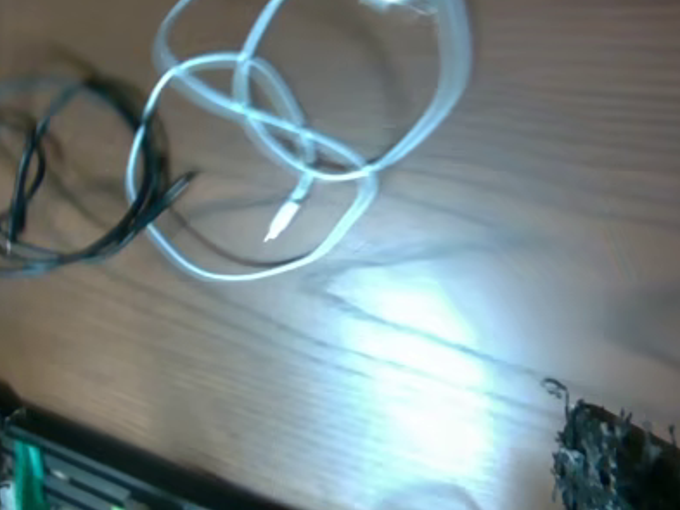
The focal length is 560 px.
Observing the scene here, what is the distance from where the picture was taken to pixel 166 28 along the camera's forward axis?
275 mm

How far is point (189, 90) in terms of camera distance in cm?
28.2

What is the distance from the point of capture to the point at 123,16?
28.0 centimetres

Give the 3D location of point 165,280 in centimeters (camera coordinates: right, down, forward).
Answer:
(-10.5, 1.6, 32.6)

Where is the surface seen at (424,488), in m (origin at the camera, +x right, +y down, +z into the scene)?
(0.045, 0.127, 0.312)

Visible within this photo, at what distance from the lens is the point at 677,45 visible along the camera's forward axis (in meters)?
0.217

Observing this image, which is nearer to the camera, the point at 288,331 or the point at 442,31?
the point at 442,31

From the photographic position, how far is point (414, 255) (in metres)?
0.272

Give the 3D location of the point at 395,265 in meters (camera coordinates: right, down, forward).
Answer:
(0.026, 0.005, 0.277)

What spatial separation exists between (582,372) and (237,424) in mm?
194

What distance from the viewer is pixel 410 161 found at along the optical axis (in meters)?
0.258

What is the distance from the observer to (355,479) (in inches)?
12.81

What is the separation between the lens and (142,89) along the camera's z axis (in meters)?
0.290

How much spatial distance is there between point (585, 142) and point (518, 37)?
4.9 cm

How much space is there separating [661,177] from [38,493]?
44.6 centimetres

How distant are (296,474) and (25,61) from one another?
0.296 meters

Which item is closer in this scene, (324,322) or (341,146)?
(341,146)

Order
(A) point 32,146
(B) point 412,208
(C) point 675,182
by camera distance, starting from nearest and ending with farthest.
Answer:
1. (C) point 675,182
2. (B) point 412,208
3. (A) point 32,146

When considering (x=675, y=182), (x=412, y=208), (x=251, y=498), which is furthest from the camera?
(x=251, y=498)

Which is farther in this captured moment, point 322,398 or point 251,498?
point 251,498

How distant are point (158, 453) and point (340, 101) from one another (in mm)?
269

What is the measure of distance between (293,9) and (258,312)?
15.6cm

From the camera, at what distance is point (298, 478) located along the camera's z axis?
0.339 metres
